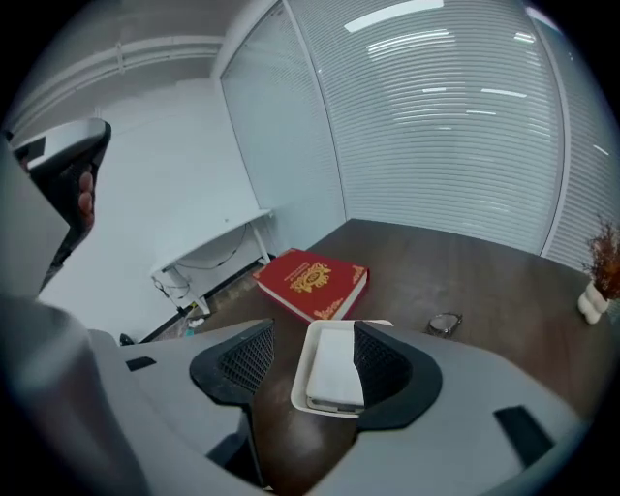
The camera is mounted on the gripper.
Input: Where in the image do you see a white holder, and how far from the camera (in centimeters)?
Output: (x=299, y=378), 15.0 centimetres
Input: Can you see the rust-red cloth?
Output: No
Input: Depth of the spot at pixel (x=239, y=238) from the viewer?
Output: 150.3 centimetres
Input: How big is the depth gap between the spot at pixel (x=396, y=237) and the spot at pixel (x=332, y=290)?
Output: 21.4 centimetres
